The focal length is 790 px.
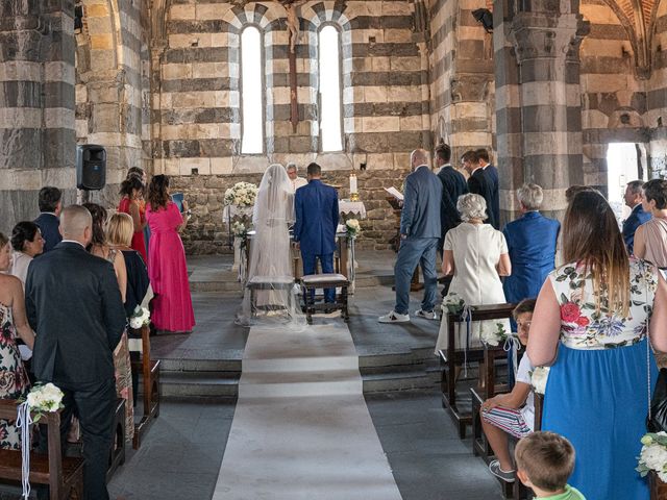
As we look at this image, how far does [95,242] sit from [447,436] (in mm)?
2855

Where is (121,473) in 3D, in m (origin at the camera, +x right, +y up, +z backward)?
(-1.35, -1.42, -5.01)

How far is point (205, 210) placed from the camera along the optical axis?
1620 cm

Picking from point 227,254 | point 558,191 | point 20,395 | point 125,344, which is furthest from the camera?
point 227,254

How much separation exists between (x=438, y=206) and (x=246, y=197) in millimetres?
4395

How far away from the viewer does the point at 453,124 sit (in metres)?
14.2

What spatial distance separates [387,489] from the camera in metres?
4.72

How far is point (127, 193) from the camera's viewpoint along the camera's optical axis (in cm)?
813

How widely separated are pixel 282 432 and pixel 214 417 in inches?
27.4

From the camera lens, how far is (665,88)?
14.7 m

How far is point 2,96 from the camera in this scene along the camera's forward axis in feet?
27.9

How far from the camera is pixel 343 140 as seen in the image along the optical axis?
54.2 ft

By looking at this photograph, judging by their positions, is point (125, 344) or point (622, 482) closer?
point (622, 482)

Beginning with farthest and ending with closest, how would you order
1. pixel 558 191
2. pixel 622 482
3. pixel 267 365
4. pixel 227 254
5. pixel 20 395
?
pixel 227 254 > pixel 558 191 > pixel 267 365 > pixel 20 395 > pixel 622 482

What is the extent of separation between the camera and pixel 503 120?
30.2 ft

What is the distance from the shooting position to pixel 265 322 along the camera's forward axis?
870cm

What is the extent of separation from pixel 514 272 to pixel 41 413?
383cm

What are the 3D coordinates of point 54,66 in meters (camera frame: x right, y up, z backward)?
(-3.06, 2.02, -8.64)

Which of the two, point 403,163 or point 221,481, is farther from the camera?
point 403,163

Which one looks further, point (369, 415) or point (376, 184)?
point (376, 184)

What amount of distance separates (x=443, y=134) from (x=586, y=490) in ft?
40.4

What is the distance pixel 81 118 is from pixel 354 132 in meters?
5.42

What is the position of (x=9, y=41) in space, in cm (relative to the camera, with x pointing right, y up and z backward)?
(-351, 226, -852)
